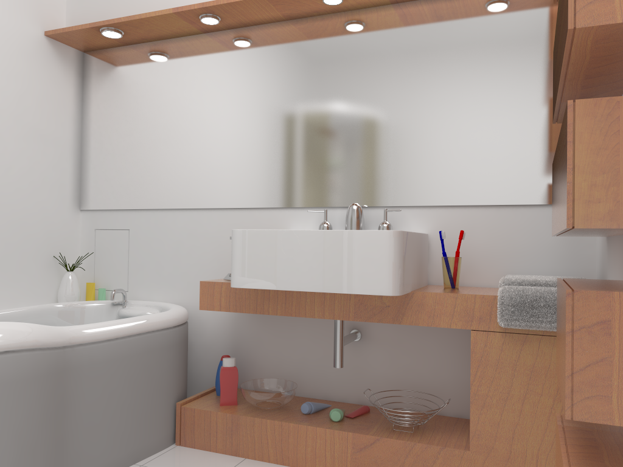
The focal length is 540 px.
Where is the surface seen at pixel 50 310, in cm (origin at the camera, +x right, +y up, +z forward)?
(-123, -36, 255)

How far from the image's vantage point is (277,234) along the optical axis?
1.94 metres

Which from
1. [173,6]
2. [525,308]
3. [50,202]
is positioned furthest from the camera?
[50,202]

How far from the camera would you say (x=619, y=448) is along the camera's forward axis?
116 centimetres

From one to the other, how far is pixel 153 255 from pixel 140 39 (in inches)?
44.5

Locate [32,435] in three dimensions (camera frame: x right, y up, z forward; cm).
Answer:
(-81, -59, 156)

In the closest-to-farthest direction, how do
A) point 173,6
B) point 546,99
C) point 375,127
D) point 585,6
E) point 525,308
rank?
point 585,6, point 525,308, point 546,99, point 375,127, point 173,6

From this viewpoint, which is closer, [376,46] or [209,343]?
[376,46]

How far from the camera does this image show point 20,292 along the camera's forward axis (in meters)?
2.66

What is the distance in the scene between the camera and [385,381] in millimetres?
2337

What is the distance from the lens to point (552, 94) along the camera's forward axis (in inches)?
82.8

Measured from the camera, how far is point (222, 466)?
83.0 inches

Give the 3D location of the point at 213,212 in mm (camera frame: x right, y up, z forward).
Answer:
(-487, 105, 2688)

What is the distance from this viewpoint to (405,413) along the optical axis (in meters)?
2.26

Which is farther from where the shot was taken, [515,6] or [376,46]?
[376,46]

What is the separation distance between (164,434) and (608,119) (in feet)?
6.62

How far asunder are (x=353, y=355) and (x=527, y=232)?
0.90 meters

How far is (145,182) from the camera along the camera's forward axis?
284 centimetres

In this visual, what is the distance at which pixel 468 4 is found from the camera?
223 cm

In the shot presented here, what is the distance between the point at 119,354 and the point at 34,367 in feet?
1.56

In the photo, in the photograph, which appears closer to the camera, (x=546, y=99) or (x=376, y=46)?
(x=546, y=99)

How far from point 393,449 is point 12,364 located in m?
1.29

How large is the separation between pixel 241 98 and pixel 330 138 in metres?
0.52
